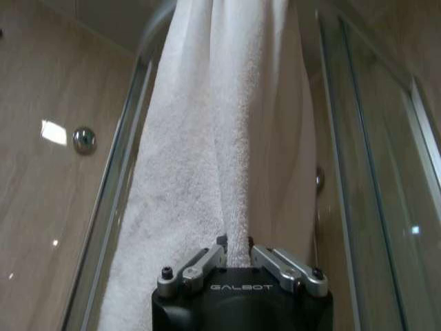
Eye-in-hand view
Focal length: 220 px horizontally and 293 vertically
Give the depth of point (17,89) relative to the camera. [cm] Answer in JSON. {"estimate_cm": 94.4}
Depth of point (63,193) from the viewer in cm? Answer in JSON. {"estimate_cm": 92.2}
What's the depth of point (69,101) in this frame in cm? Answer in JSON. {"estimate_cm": 103.6}
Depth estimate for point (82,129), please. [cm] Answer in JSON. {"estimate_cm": 102.2}
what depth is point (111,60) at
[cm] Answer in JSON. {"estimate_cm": 119.9}
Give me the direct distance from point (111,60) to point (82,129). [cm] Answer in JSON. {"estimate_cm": 35.6}
